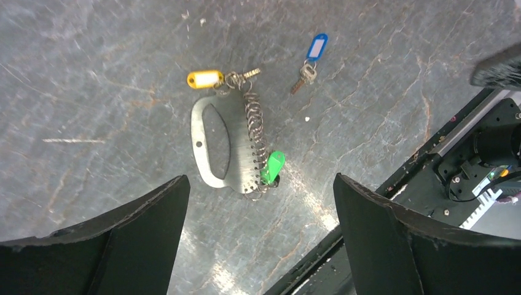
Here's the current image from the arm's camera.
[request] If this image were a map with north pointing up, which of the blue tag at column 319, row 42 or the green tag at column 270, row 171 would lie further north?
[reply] the blue tag
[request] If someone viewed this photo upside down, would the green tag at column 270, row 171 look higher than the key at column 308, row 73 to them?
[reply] yes
